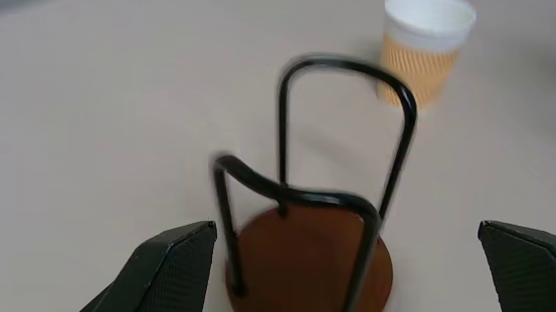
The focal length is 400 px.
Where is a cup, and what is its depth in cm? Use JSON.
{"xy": [417, 31], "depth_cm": 30.4}
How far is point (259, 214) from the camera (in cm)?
26.7
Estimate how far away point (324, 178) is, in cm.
30.0
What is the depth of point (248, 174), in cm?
13.0
